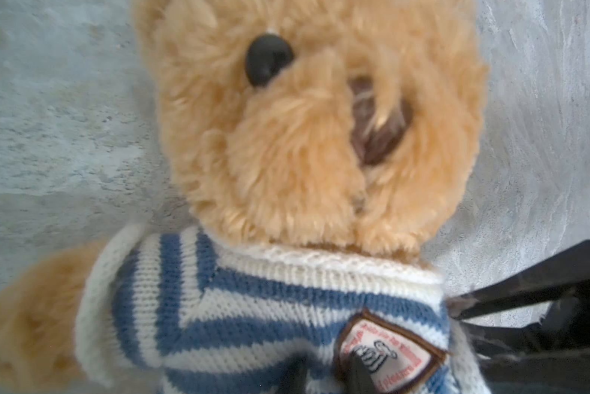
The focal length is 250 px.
Prompt: do the fingertips undershoot the sleeve at (x=143, y=290) when the gripper goes 4cm forward? Reply YES or NO.
Response: NO

Prompt: Are my jaws positioned on the left of the striped sweater at (x=203, y=310)? Reply YES or NO.
Response: NO

Prompt: So in this frame, is the gripper off to the right or the left of the sleeve at (x=143, y=290)?
Response: right

Prompt: If we drive the gripper forward 3cm, do the fingertips stop short of the point where they'd be even with the striped sweater at (x=203, y=310)? Reply YES or NO.
Response: NO

Prompt: Should the gripper move down or up in the image if it needs to back off from the sleeve at (x=143, y=290)?
Response: down

